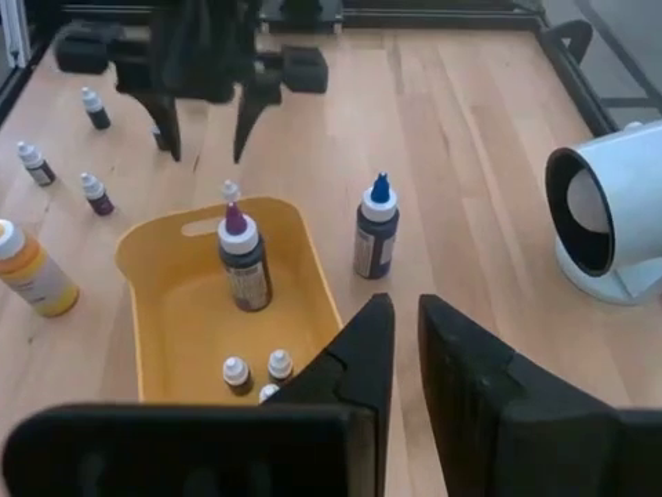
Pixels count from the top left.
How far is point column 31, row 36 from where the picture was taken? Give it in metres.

~0.637 metres.

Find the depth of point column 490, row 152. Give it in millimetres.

~522 millimetres.

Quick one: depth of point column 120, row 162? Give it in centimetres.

~50.6 centimetres.

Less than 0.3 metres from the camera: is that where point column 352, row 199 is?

No.

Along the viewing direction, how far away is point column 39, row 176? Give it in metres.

~0.472 metres.

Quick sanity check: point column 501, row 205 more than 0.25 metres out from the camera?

Yes.

